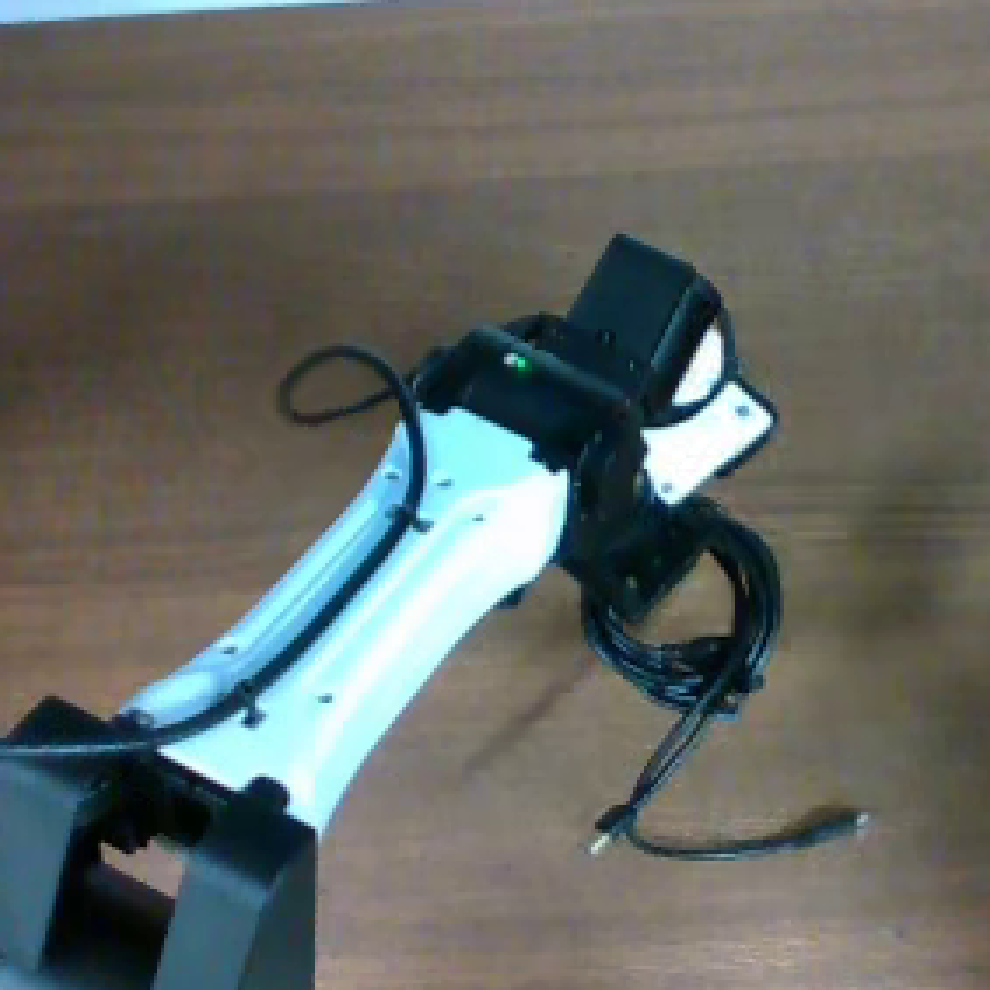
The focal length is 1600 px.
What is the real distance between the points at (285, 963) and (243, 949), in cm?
3.1
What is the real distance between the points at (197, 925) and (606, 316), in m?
0.311
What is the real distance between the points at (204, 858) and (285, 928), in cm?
3.3
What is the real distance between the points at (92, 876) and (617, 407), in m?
0.241
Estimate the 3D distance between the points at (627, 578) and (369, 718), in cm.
27.0
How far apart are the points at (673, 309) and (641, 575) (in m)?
0.145
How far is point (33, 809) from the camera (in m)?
0.447
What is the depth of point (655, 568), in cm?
76.0
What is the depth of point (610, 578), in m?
0.762
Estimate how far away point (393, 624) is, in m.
0.506
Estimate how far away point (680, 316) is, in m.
0.676
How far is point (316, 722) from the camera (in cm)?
47.4
